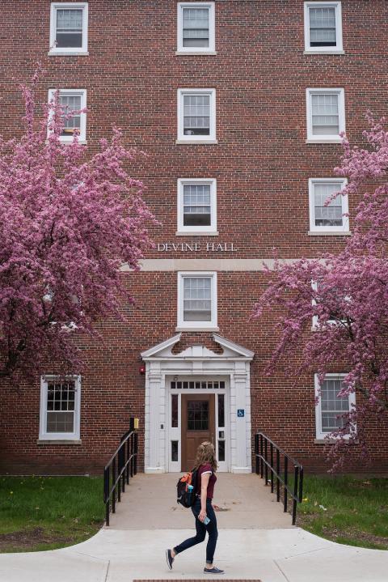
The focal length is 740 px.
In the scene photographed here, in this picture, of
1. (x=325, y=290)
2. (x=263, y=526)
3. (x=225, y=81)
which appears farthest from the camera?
(x=225, y=81)

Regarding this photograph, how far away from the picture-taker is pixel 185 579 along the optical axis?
9148 millimetres

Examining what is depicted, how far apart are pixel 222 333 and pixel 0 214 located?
8777 mm

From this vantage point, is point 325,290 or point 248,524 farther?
point 325,290

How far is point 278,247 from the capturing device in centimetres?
2020

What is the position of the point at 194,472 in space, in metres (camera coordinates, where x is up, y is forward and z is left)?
(-2.33, 9.50, -0.01)

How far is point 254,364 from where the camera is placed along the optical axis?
774 inches

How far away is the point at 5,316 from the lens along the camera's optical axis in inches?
504

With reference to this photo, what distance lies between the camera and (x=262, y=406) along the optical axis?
767 inches

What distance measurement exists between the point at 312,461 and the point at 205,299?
513 cm

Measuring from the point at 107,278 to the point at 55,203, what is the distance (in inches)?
67.1

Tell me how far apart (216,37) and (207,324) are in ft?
27.6

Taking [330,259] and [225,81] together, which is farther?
[225,81]

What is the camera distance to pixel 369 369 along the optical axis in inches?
638

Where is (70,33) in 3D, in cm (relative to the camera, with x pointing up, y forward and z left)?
(752, 2161, 361)

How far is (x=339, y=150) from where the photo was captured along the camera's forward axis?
2092cm

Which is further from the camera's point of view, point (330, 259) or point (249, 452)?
point (249, 452)

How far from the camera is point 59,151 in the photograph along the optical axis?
1386 cm

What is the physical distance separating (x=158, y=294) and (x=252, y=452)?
4.83 m

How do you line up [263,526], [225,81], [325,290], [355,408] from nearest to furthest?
[263,526] < [325,290] < [355,408] < [225,81]

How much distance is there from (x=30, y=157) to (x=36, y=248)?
2337mm

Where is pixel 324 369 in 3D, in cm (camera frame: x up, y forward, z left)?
(-171, 1612, -285)

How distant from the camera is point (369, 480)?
18.4 m
